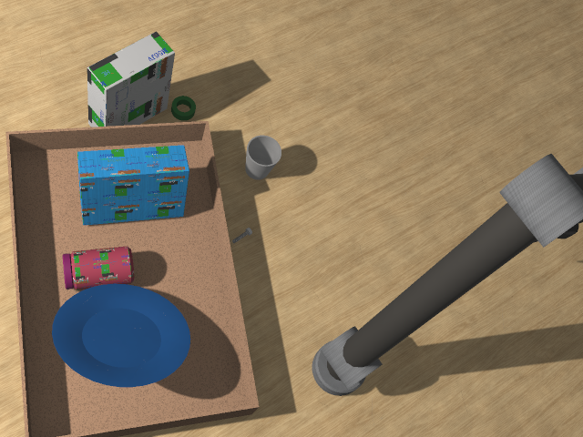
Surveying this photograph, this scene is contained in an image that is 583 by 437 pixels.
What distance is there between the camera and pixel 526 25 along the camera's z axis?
6.651ft

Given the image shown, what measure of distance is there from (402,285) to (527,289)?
296mm

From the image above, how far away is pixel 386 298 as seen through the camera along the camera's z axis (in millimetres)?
1608

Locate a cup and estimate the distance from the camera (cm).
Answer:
(261, 155), 165.9 cm

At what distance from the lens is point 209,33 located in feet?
5.862

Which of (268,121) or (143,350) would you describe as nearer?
(143,350)

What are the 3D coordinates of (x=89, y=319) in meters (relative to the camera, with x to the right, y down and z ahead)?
(-0.364, 0.182, 1.378)

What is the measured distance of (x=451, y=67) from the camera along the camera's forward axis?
6.263ft

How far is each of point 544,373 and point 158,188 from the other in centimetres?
89.3

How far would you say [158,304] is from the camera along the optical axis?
1.439 m

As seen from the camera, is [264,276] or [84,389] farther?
[264,276]

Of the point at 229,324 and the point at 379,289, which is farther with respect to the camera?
the point at 379,289

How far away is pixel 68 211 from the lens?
1.527 m

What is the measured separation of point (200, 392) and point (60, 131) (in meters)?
0.583

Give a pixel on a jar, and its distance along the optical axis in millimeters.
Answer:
[97,268], 1419 millimeters

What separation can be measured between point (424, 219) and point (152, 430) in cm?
74.3

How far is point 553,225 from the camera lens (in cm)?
91.7

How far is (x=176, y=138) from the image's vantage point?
1.633 metres

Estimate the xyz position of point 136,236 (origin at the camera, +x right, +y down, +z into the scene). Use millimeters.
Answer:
(-312, 36, 1537)
